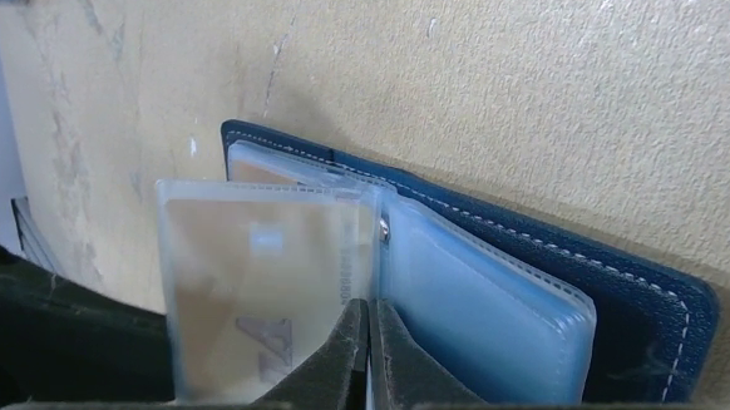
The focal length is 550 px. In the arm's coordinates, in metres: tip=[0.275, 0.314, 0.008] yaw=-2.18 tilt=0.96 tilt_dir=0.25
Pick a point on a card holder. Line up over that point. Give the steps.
Card holder: at (657, 304)
Where the gripper would land: (389, 302)
Error right in the image ≈ 0.072 m
Error up in the image ≈ 0.023 m
Image right, in the arm's axes = (cos(yaw), sin(yaw)) = (cos(-2.18), sin(-2.18)) = (-0.572, -0.820)
Image up, in the arm's axes = (-sin(yaw), cos(yaw)) = (0.820, -0.572)
Move = error right * image right + error up * image up = 0.072 * (-0.572, -0.820) + 0.023 * (0.820, -0.572) = (-0.022, -0.072) m
Target = tip + move = (0.275, 0.314) + (-0.022, -0.072) = (0.253, 0.242) m
Distance to move = sqrt((-0.022)^2 + (-0.072)^2) = 0.075 m
Lined up to begin with (within 0.02 m)? 0.075 >= 0.02, so no
